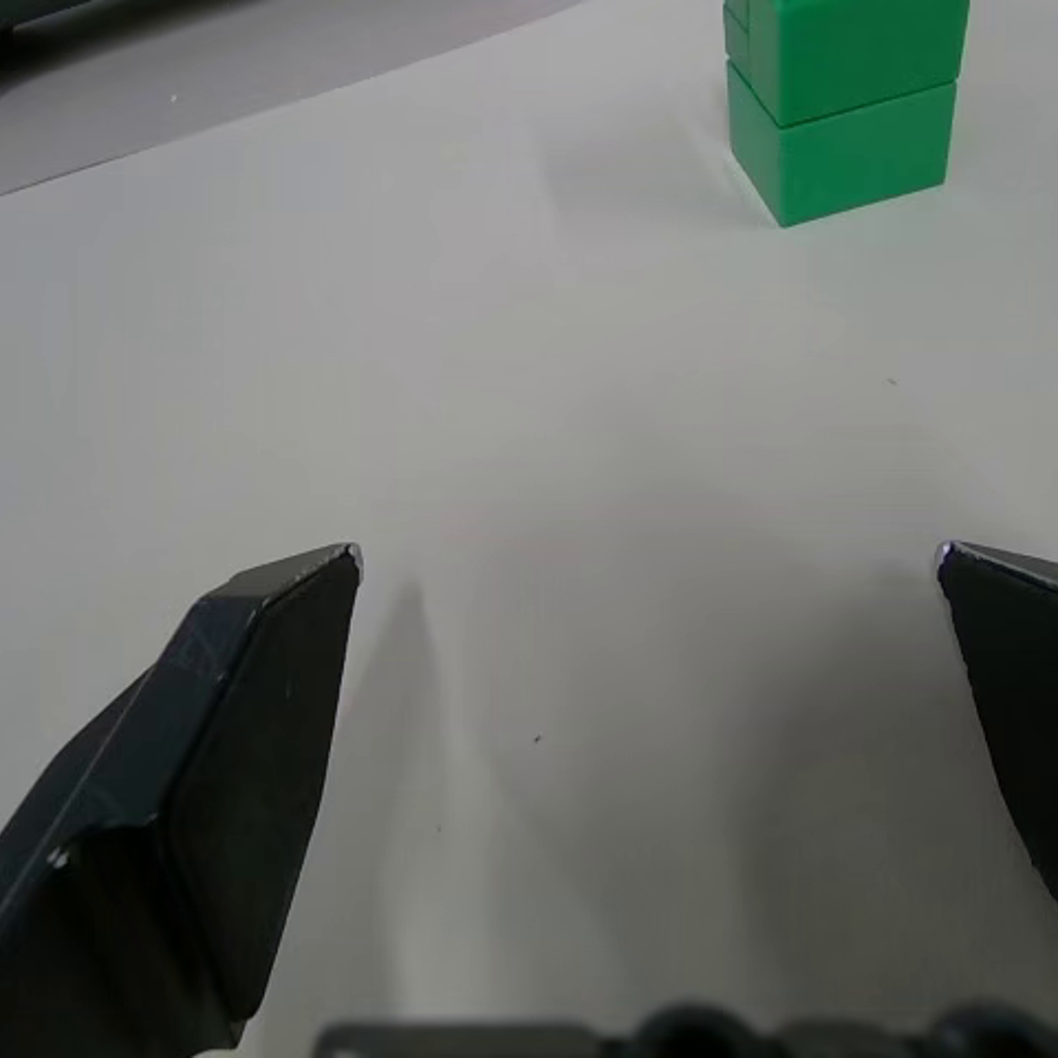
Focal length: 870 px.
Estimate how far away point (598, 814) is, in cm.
9.8
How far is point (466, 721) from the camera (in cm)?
10.9
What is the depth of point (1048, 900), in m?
0.079
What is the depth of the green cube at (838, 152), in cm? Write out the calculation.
True size ~ 4.1 cm
Endpoints: (732, 143), (945, 162)
Size in the image = sqrt((945 - 732)**2 + (162 - 143)**2) = 214 px
Distance from the camera = focal length * true size / size in the image = 870 * 4.1 / 214 = 16.7 cm
